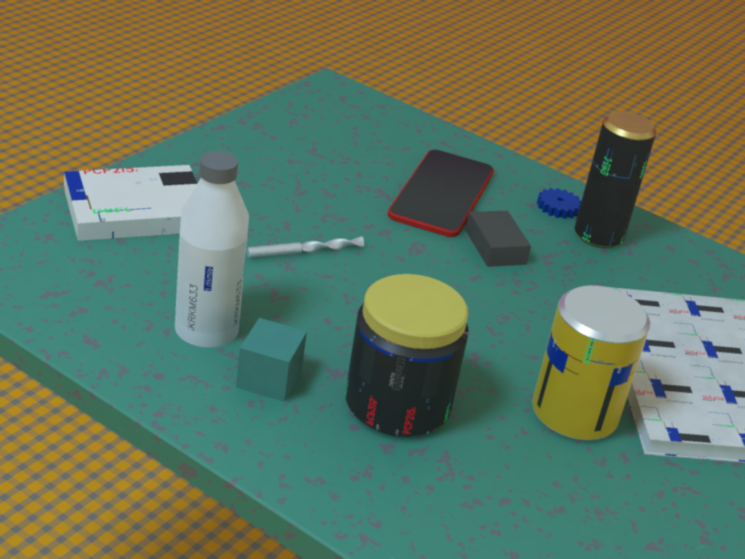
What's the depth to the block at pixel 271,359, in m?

0.99 m

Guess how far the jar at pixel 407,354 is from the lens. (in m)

0.94 m

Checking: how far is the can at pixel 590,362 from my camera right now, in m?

0.97 m

